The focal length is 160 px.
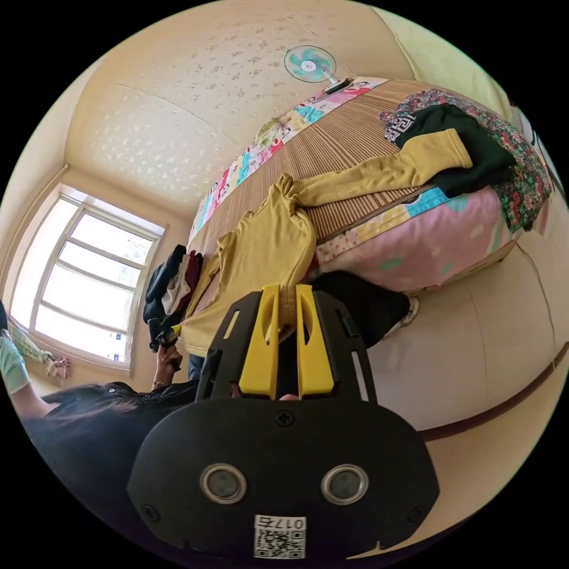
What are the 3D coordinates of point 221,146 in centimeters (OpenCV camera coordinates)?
(-69.8, -159.8, 135.7)

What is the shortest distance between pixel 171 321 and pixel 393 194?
1.322m

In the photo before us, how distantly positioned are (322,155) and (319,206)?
32.4cm

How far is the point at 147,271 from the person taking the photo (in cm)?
172.9

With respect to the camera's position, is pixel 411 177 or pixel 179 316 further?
pixel 179 316

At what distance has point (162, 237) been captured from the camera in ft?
6.218

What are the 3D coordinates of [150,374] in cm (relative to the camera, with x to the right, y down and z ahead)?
(-155.6, 98.4, 139.5)

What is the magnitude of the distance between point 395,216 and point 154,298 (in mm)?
1219

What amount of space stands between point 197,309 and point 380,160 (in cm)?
99.6

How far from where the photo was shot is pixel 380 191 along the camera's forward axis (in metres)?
0.333

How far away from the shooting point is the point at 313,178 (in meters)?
0.481

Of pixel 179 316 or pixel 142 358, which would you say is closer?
pixel 179 316

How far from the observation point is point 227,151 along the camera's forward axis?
1425 mm

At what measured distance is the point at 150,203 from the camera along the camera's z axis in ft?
5.825

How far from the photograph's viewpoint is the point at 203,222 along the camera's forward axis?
4.874 ft

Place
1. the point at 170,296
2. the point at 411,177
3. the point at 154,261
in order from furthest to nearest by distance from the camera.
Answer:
the point at 154,261, the point at 170,296, the point at 411,177

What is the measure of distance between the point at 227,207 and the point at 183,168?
1290mm

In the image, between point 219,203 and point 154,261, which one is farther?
point 154,261

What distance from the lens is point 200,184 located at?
68.41 inches

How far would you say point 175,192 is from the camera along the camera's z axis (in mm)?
1755

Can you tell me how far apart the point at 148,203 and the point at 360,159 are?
9.038 feet

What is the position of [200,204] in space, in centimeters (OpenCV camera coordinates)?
(-116.0, -118.7, 195.8)

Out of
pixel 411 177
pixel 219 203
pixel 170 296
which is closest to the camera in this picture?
pixel 411 177
